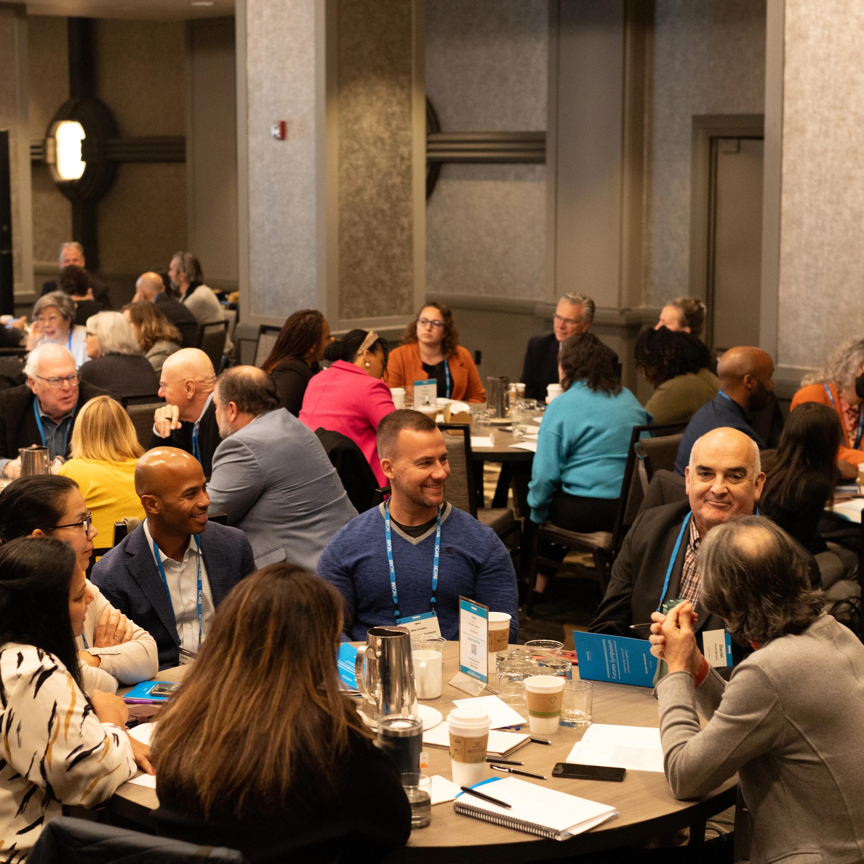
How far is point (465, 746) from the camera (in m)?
2.44
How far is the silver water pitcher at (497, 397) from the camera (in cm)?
687.1
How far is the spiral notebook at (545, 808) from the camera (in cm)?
230.3
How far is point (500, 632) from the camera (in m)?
3.01
